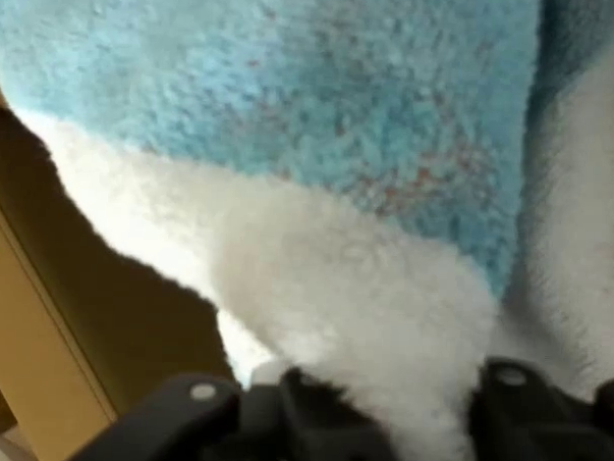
Range to pixel (402, 458)? -> 11.8 cm.
How far would I have to move to get from pixel (322, 305) to pixel (402, 458) in a straight line? -> 2.8 cm.
Work out how far pixel (179, 236) is from the camera's viewpoint. -> 13.3 cm.
Can you tell how far pixel (212, 457) is from the camera? -> 11.3 cm.
Could you figure out which of pixel (56, 352) and pixel (322, 305) is farther away? -> Pixel (56, 352).
So how far away from us is pixel (388, 349) in this picture? -> 12.5 cm.
Report the depth value at pixel (212, 419). -> 11.3 cm.
